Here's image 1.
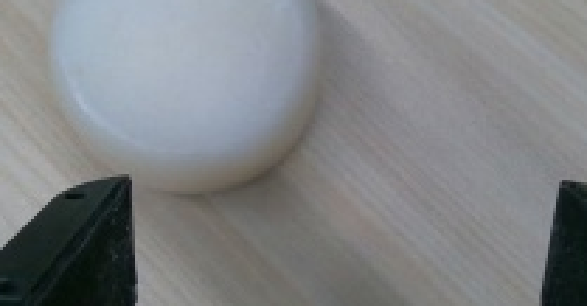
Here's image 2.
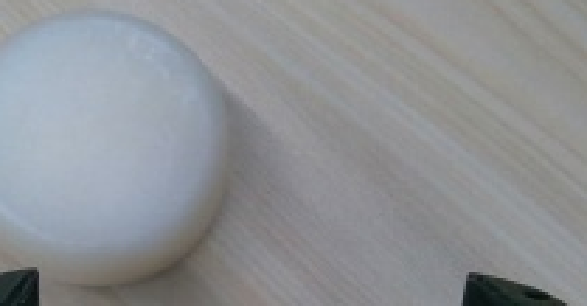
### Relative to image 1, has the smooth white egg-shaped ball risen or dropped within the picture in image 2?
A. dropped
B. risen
A

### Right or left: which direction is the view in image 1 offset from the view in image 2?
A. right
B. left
B

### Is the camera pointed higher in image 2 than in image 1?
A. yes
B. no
A

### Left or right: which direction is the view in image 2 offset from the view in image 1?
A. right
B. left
A

